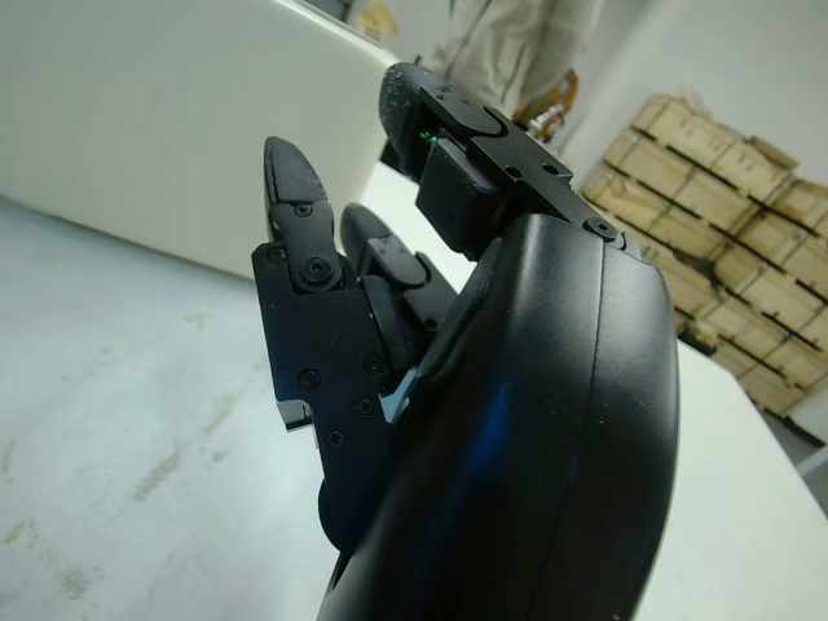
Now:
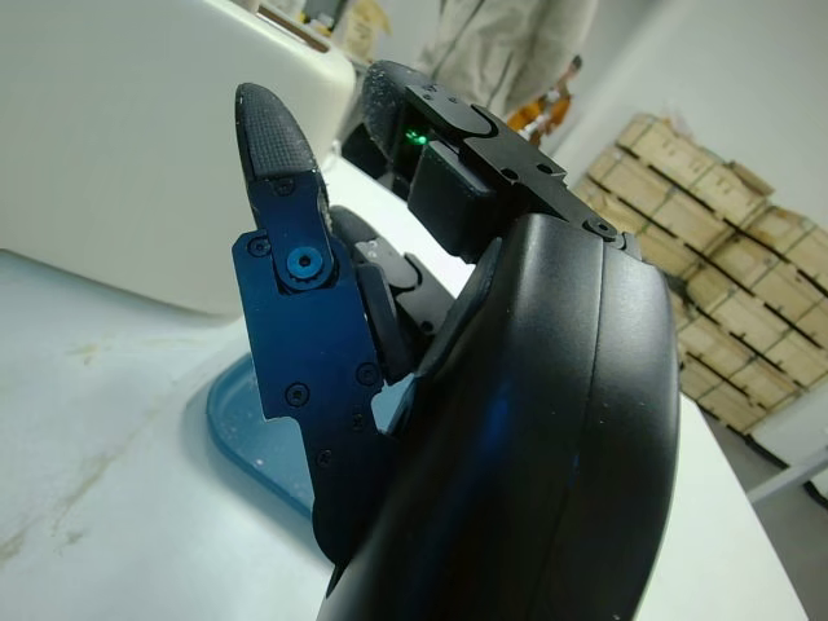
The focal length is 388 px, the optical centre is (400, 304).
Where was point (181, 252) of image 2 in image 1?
[267, 233]
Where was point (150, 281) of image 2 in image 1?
[240, 261]
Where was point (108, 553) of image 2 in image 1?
[244, 472]
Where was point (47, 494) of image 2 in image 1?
[190, 428]
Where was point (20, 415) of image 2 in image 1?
[157, 368]
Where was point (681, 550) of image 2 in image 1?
[727, 498]
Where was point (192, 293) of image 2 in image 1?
hidden
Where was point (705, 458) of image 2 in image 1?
[745, 422]
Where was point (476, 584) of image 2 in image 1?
on the gripper
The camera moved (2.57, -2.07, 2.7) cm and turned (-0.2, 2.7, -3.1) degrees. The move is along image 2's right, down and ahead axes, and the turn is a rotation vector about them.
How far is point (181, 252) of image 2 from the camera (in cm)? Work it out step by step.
Match in image 1: (267, 233)
Lens distortion: small
With the camera's turn undone = (267, 233) rotated by (0.2, -2.7, 3.1) degrees = (250, 223)
Parallax in x = 250 - 181 = 69 px
Pixels from centre = 250 - 400 = -150 px
Depth = (focal length × move right - pixels from centre × move ahead) / parallax = (388 × 2.57 - (-150) × 2.7) / 69 = (997.16 - (-405)) / 69 = 1402.16 / 69 = 20.3 cm
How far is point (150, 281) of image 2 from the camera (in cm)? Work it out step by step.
Match in image 1: (240, 261)
Lens distortion: small
With the camera's turn undone = (240, 261) rotated by (0.2, -2.7, 3.1) degrees = (221, 249)
Parallax in x = 221 - 150 = 71 px
Pixels from centre = 221 - 400 = -179 px
Depth = (focal length × move right - pixels from centre × move ahead) / parallax = (388 × 2.57 - (-179) × 2.7) / 71 = (997.16 - (-483.3)) / 71 = 1480.46 / 71 = 20.9 cm
